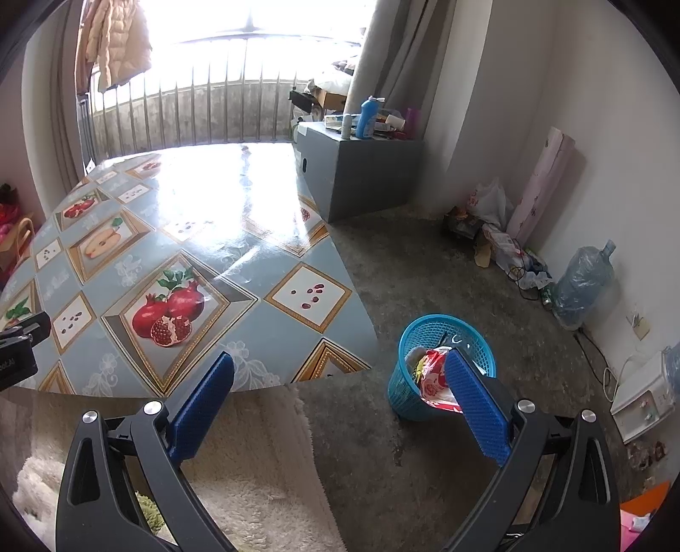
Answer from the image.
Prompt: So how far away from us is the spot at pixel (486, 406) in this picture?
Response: Roughly 7.2 cm

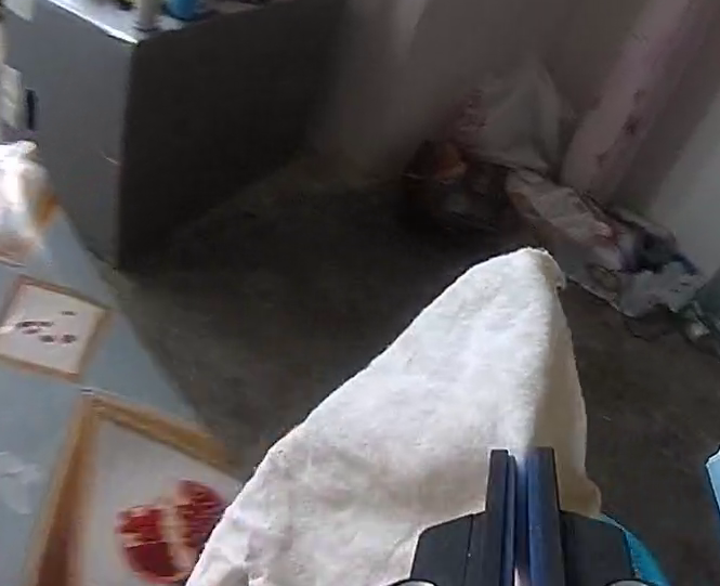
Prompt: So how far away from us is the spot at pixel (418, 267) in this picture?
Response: Roughly 130.7 cm

